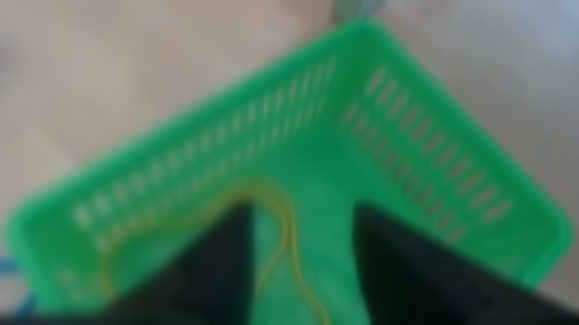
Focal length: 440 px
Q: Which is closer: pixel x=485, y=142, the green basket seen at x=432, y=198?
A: pixel x=485, y=142
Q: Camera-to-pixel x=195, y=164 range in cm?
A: about 17.2cm
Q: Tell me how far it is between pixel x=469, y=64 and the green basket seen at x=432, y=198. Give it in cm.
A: about 10.6cm
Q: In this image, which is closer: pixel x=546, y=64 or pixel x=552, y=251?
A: pixel x=552, y=251
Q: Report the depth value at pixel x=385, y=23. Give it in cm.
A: about 26.4cm
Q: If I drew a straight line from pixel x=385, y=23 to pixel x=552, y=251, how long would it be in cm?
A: about 15.9cm
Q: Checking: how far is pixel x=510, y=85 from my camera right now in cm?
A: about 26.4cm
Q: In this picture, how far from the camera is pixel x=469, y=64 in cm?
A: about 26.4cm
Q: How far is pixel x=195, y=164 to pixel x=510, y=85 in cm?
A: about 19.4cm
